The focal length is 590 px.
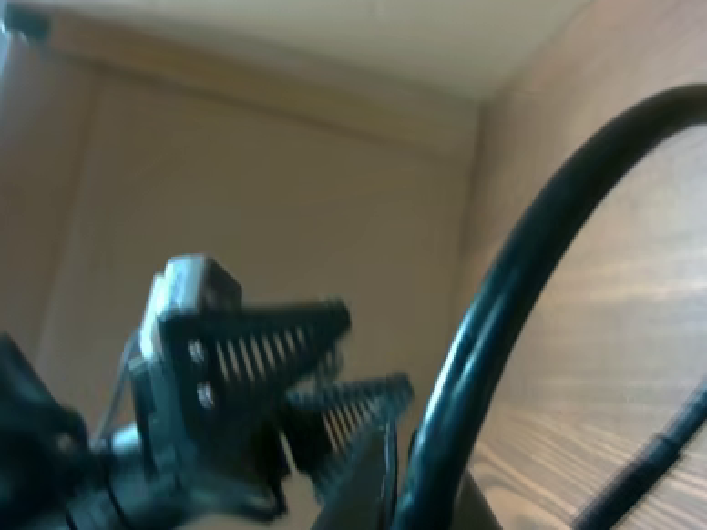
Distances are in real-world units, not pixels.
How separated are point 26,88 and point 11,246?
0.258 metres

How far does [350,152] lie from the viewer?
3.288ft

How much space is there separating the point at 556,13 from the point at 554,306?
38.8cm

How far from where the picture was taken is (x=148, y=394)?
248 mm

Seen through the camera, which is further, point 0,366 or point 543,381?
point 543,381

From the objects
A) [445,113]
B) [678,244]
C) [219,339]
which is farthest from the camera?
[445,113]

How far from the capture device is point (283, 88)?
3.297 feet

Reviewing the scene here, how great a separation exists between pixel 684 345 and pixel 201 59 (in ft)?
2.839

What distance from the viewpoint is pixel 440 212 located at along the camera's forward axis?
3.291 feet

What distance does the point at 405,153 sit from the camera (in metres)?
1.009

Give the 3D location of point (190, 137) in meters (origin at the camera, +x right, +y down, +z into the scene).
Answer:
(-0.265, -0.211, 0.993)

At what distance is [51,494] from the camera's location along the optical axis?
0.950 feet

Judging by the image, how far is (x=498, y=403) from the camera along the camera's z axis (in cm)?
74.6

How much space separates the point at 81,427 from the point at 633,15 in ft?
2.052

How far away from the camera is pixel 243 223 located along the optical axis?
97.9cm

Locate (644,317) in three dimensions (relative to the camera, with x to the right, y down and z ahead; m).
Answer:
(0.254, 0.046, 0.495)

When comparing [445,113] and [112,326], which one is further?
[445,113]
